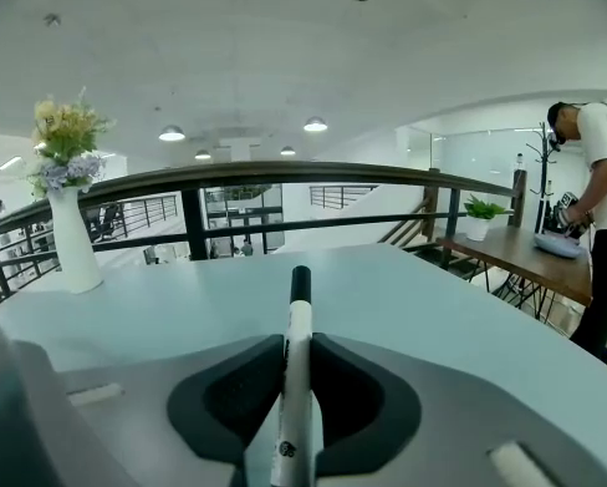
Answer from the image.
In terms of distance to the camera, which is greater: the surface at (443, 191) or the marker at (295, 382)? surface at (443, 191)
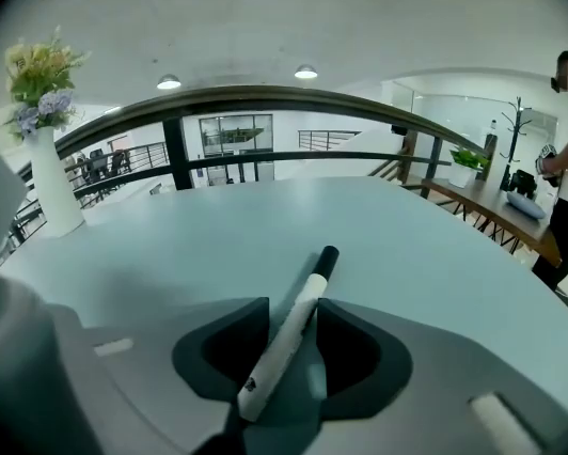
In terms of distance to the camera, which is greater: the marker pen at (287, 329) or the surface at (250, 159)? surface at (250, 159)
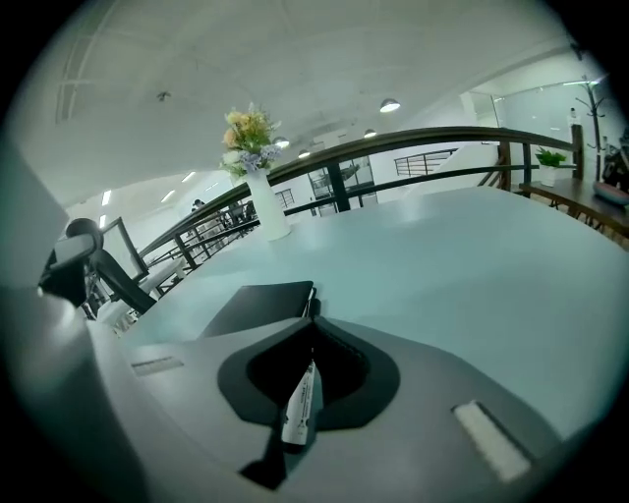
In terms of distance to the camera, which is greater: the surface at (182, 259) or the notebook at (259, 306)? surface at (182, 259)
